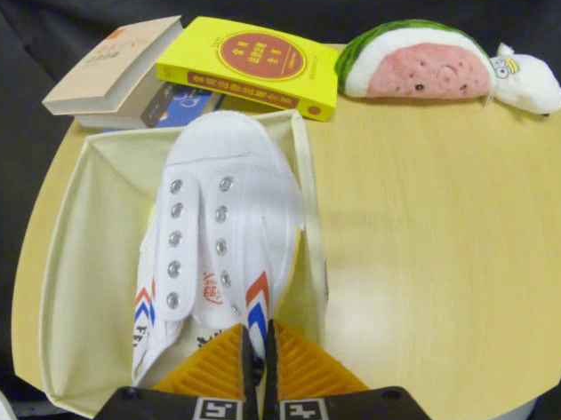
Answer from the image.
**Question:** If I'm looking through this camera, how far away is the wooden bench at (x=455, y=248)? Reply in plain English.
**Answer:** It's 30.2 centimeters away.

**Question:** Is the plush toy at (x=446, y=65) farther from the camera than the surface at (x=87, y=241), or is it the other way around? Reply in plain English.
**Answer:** The plush toy at (x=446, y=65) lies farther out.

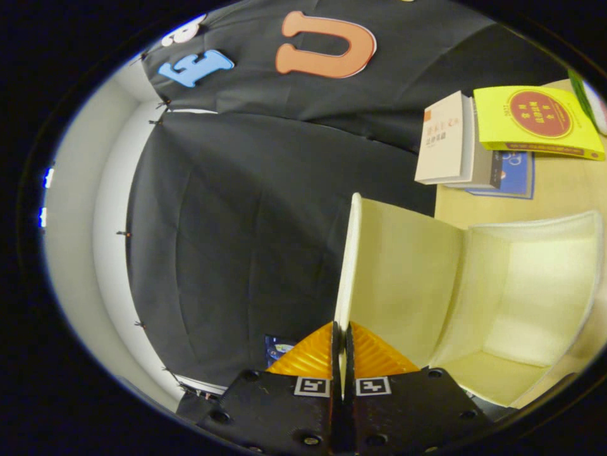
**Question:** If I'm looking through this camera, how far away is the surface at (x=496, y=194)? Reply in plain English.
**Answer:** It's 28.3 centimeters away.

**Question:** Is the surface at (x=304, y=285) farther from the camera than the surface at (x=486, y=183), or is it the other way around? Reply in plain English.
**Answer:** The surface at (x=304, y=285) lies farther out.

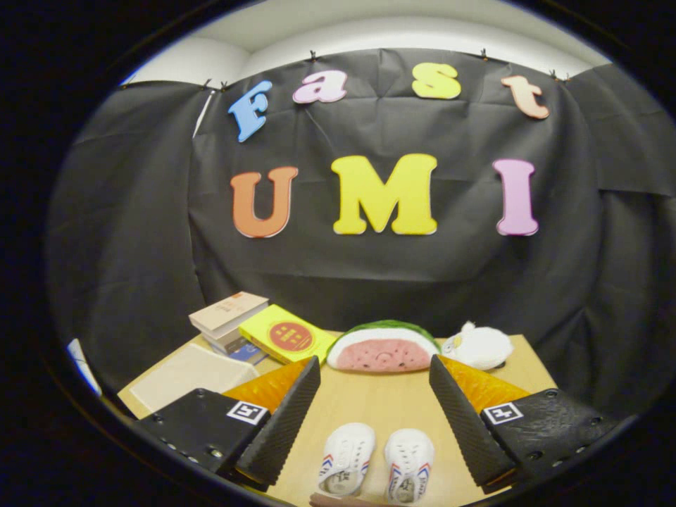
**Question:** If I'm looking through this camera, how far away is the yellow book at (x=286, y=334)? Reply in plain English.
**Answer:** It's 60.5 centimeters away.

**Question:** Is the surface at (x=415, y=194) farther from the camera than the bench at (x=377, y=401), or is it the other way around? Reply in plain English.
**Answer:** The surface at (x=415, y=194) lies farther out.

